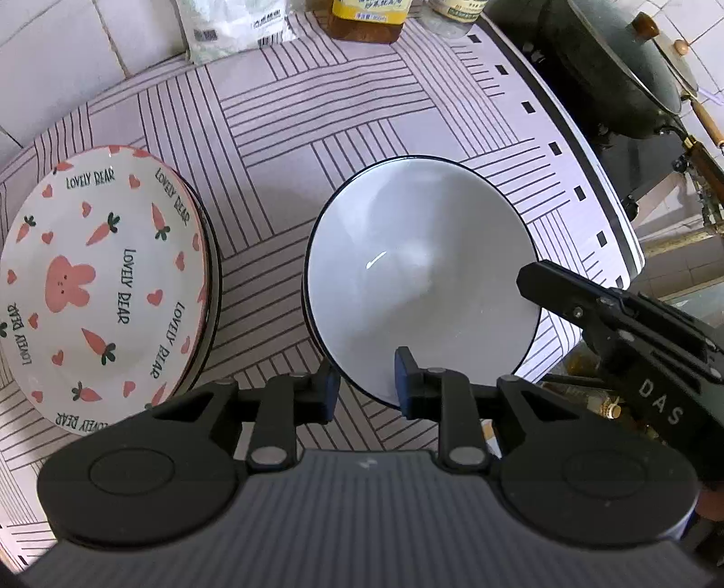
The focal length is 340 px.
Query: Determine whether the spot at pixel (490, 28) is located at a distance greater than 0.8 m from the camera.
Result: no
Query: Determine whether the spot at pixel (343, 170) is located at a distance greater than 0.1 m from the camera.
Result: yes
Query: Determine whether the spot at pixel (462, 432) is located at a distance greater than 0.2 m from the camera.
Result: no
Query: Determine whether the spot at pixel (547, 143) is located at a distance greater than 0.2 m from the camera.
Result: yes
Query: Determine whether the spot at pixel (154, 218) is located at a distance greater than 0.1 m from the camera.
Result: yes
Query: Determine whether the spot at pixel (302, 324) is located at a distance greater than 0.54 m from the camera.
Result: no
